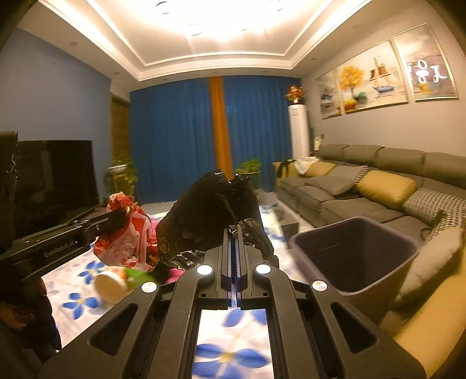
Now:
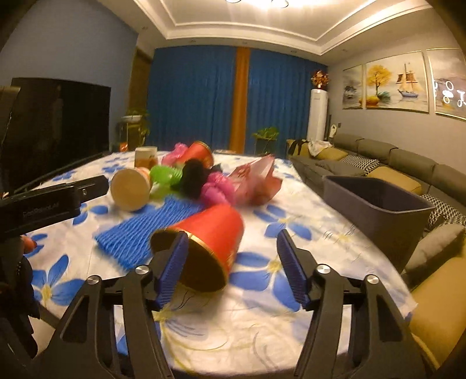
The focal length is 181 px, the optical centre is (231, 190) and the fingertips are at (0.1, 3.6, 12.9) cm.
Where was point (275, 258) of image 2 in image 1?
[229, 349]
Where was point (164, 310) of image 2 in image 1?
out of view
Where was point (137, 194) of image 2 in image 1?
[116, 291]
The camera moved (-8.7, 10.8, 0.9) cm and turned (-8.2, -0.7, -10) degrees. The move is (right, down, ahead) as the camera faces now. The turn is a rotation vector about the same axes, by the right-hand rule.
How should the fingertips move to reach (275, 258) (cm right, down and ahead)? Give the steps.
Same point in image 1: (229, 349)
Lens distortion: too large to triangulate
Estimated depth ≈ 19.6 cm
Right of the camera ≈ 5.0 cm
Down from the camera ≈ 8.0 cm
From the fingertips = (right, down, depth) - fingertips = (5.0, 8.0, 19.6) - (0.1, 3.6, 12.9) = (4.9, 4.4, 6.7) cm
Between the fingers? no
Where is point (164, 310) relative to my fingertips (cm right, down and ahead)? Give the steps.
Same point in image 1: out of view, so can't triangulate
Estimated depth ≈ 11.8 cm
Right of the camera ≈ -5.6 cm
Down from the camera ≈ 10.0 cm
From the fingertips = (right, down, depth) - fingertips = (-5.6, 10.0, 11.8) - (0.1, 3.6, 12.9) = (-5.7, 6.4, -1.1) cm
Between the fingers? no
